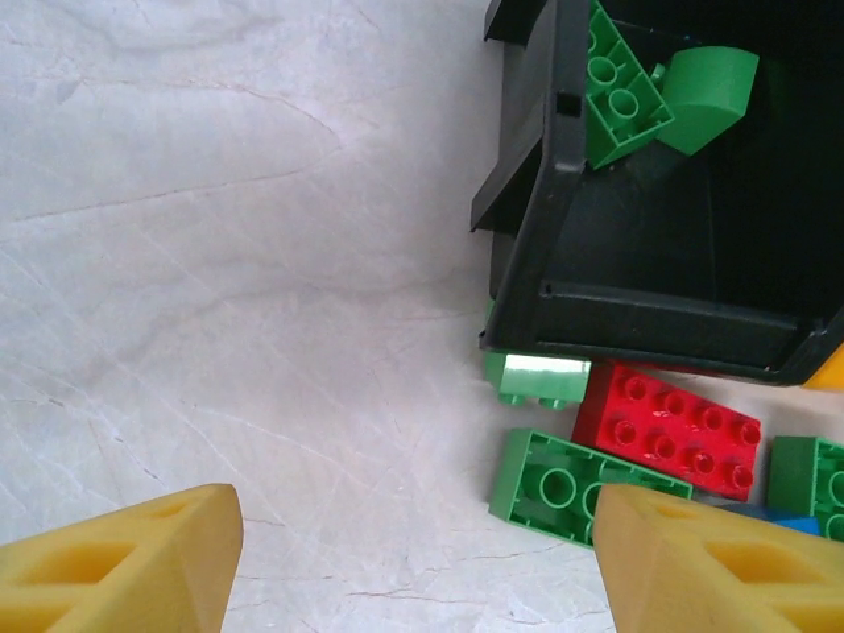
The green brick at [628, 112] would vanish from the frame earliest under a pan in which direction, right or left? left
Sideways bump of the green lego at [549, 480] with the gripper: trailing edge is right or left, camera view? left
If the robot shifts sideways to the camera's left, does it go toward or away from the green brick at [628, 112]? away from
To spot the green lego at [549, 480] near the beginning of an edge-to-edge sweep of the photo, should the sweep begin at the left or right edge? right
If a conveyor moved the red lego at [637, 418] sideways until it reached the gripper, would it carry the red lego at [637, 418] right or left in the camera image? left
